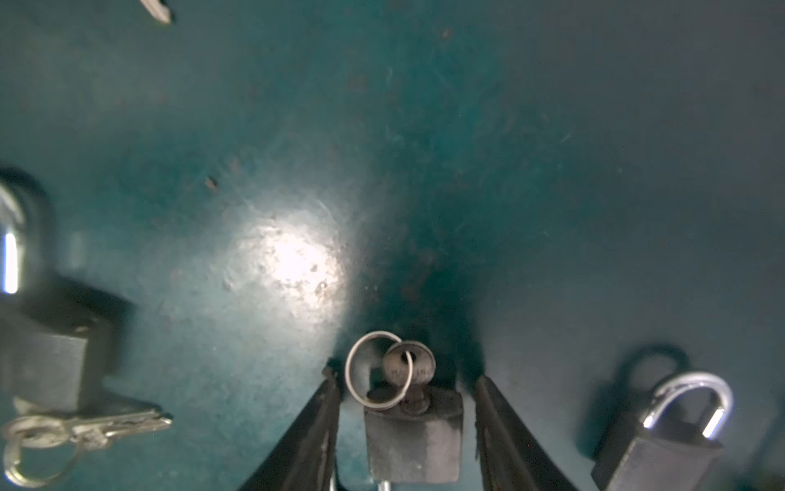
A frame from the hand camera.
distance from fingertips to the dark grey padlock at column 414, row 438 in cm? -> 1.3 centimetres.
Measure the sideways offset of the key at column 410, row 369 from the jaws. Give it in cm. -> 0.2 centimetres right.
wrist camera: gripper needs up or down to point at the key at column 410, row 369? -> Up.
